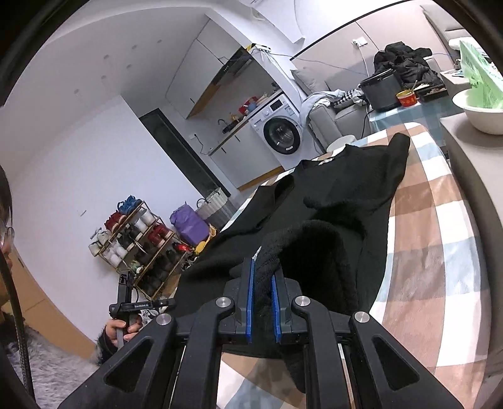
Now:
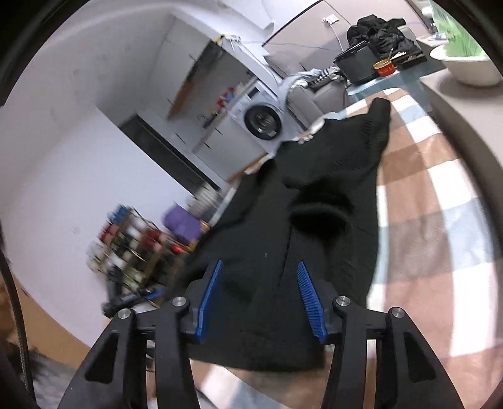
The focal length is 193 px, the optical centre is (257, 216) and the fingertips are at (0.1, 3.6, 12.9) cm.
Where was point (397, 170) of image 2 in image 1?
[408, 204]
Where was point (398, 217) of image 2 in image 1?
[404, 246]
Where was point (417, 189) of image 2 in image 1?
[423, 223]
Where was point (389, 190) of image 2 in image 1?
[399, 221]
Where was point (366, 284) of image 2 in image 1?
[370, 300]
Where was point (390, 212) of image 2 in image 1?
[397, 241]
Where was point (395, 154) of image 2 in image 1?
[408, 189]
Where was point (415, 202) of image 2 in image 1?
[420, 234]
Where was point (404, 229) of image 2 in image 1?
[407, 257]
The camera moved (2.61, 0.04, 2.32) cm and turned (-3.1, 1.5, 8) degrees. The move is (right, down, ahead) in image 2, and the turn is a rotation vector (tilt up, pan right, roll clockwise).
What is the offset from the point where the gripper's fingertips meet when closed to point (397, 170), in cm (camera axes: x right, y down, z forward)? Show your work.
Same point in image 1: (408, 204)
Lens distortion: too large to triangulate
Depth by eye ≈ 19.2 cm
Right of the camera ≈ 17.8 cm
Down from the camera ≈ -5.8 cm
From the fingertips = (right, down, depth) - fingertips = (17.8, -5.8, 19.2) - (0.1, 3.6, 12.9) = (17.7, -9.4, 6.3) cm
Between the fingers? no
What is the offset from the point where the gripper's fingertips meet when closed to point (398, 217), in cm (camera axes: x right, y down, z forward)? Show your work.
Same point in image 1: (404, 246)
Lens distortion: too large to triangulate
Depth by eye ≈ 16.0 cm
Right of the camera ≈ 14.6 cm
Down from the camera ≈ 0.1 cm
From the fingertips = (right, down, depth) - fingertips = (14.6, 0.1, 16.0) - (0.1, 3.6, 12.9) = (14.5, -3.5, 3.1) cm
Between the fingers? no
